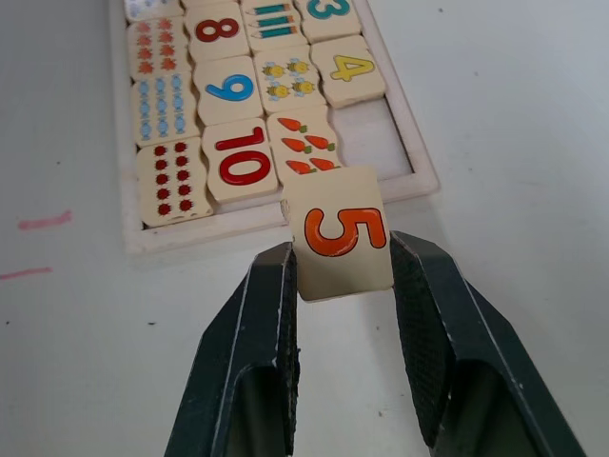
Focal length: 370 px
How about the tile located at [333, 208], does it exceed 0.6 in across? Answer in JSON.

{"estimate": true}

